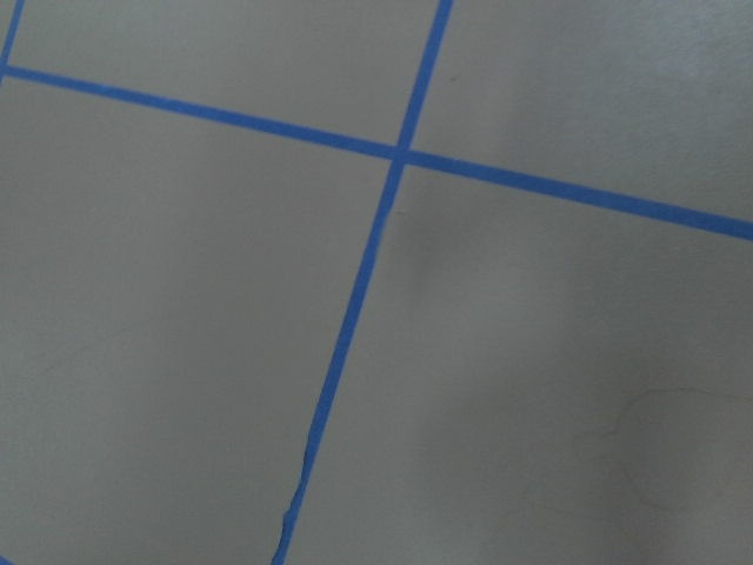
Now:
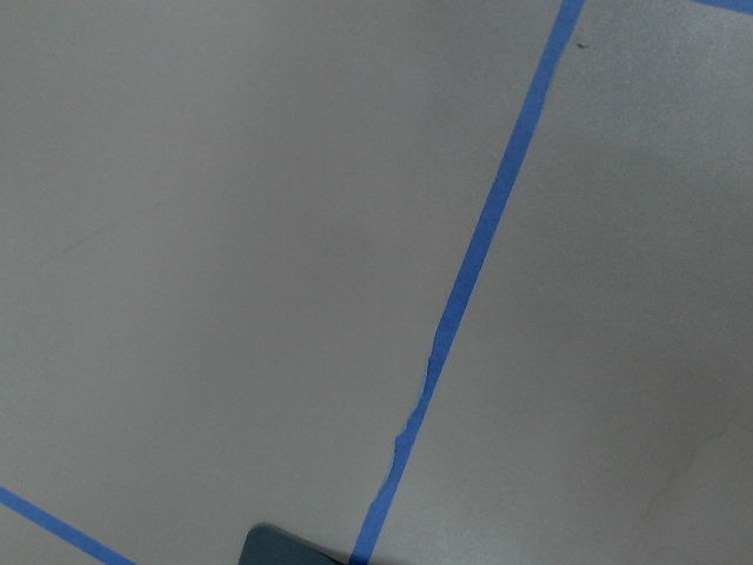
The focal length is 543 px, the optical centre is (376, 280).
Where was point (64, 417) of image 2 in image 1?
[37, 505]
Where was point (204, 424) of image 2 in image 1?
[142, 508]
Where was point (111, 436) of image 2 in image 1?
[73, 519]
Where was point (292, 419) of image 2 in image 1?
[206, 503]
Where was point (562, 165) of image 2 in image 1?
[393, 301]
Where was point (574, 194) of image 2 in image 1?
[402, 323]
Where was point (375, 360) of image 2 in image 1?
[266, 454]
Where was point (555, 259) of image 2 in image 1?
[391, 372]
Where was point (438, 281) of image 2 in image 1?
[309, 391]
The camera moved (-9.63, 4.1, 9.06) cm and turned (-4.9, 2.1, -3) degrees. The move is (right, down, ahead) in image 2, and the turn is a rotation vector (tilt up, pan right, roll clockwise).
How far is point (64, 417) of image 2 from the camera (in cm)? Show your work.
Same point in image 1: (37, 505)
Lens distortion: small
Without the rotation = (37, 505) rotated by (4.9, -2.1, 3) degrees = (9, 439)
Shift in x = 9 − 64 = -55 px
Pixels from centre = 9 − 376 = -367 px
Depth = (focal length × move right − pixels from centre × move ahead) / shift = (543 × (-9.63) − (-367) × 9.06) / (-55) = (-5229.09 − (-3325.02)) / (-55) = -1904.07 / (-55) = 34.6 cm
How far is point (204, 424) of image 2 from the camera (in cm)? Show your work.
Same point in image 1: (142, 508)
Lens distortion: small
Without the rotation = (142, 508) rotated by (4.9, -2.1, 3) degrees = (115, 446)
Shift in x = 115 − 204 = -89 px
Pixels from centre = 115 − 376 = -261 px
Depth = (focal length × move right − pixels from centre × move ahead) / shift = (543 × (-9.63) − (-261) × 9.06) / (-89) = (-5229.09 − (-2364.66)) / (-89) = -2864.43 / (-89) = 32.2 cm
